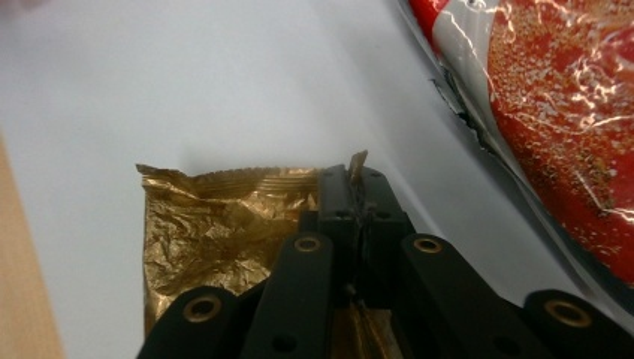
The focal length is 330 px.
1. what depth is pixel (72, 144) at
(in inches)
The depth is 5.3 in.
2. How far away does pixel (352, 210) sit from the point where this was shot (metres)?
0.080 m from the camera.
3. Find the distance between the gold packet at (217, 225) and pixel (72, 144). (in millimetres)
It comes to 88 mm.
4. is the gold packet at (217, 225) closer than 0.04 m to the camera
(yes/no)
No.
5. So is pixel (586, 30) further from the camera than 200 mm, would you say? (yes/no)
No.
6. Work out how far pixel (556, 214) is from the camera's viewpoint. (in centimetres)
About 8.2 cm.
